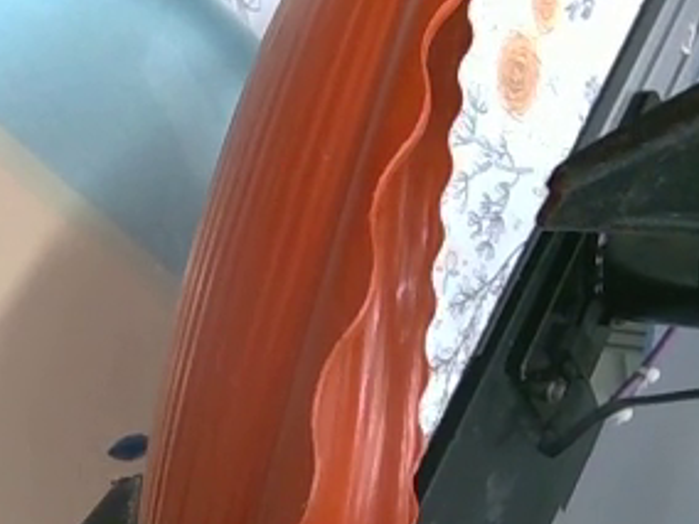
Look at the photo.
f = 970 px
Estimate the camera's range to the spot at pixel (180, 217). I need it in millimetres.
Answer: Roughly 245 mm.
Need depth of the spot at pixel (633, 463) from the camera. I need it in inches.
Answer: Roughly 24.7 in.
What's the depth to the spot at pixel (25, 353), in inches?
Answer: Roughly 8.2 in.
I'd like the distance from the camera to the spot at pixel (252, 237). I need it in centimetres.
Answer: Roughly 10.0 cm.
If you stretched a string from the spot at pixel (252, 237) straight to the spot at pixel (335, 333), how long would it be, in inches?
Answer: Roughly 0.6 in.
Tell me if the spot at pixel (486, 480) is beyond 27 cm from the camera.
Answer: Yes.
